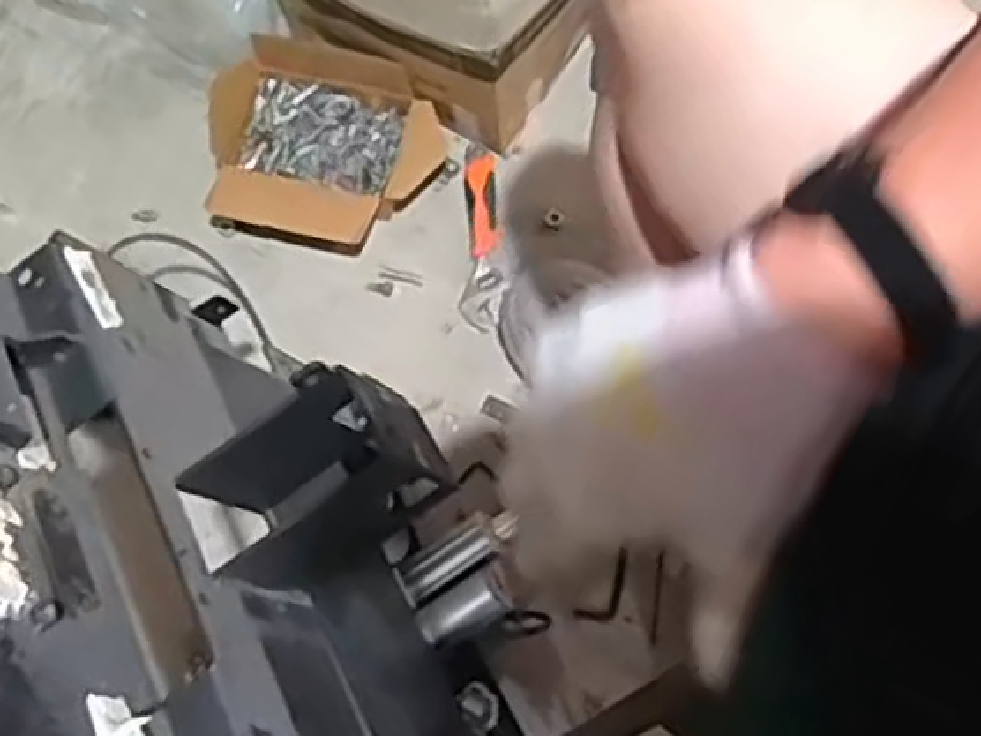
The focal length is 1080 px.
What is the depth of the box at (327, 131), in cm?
103.9
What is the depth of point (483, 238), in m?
1.013
